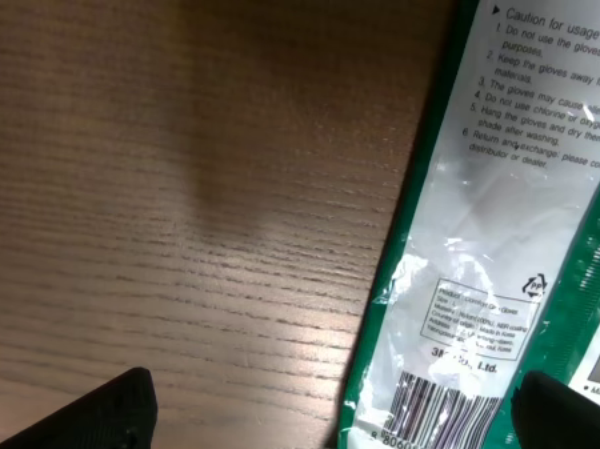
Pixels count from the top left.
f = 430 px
[INFO] claw alignment to the barcode: Right: 3.9 cm / down: 5.1 cm.
[INFO] the barcode observed depth: 15.2 cm.
